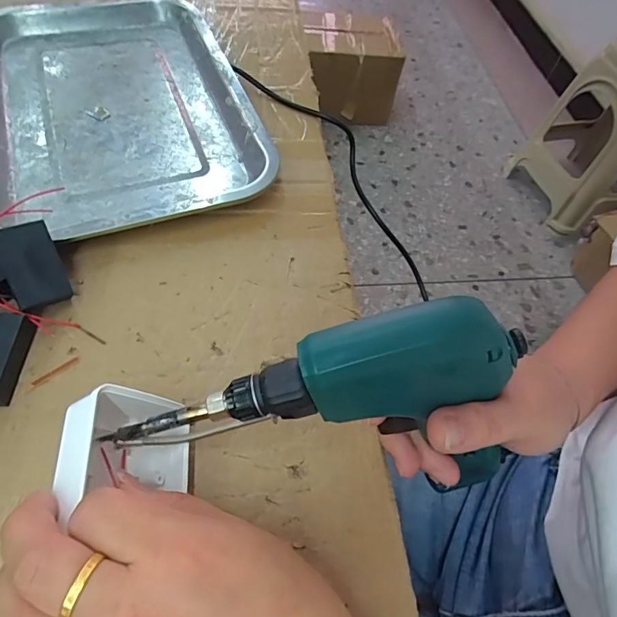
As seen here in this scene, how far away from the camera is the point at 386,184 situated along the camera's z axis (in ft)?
5.18

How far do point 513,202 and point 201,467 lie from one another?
1.65 m

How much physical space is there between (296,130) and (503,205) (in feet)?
4.64

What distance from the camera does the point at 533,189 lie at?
1662 millimetres

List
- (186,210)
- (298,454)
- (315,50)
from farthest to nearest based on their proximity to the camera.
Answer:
1. (315,50)
2. (186,210)
3. (298,454)

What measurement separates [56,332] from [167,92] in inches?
9.68

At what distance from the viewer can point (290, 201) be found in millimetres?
339

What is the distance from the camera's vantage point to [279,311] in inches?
11.23

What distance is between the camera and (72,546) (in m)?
0.14

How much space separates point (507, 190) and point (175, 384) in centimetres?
167.3

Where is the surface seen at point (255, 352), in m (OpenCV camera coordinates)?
(-0.032, 0.026, 0.268)

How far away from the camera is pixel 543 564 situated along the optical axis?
12.01 inches

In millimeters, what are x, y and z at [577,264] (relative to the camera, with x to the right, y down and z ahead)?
(832, -141, 1402)

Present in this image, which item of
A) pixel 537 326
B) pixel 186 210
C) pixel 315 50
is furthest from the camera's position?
pixel 315 50

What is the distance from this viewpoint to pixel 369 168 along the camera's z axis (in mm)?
1594

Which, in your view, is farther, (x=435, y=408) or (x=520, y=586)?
(x=520, y=586)

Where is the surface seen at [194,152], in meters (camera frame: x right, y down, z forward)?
(-0.092, -0.126, 0.353)

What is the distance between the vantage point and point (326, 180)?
13.85 inches

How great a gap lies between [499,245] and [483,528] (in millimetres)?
1261

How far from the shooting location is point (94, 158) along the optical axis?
0.34 metres

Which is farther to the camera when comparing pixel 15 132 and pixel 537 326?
pixel 537 326

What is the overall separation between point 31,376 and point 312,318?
16.4cm

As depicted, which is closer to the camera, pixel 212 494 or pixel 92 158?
pixel 212 494
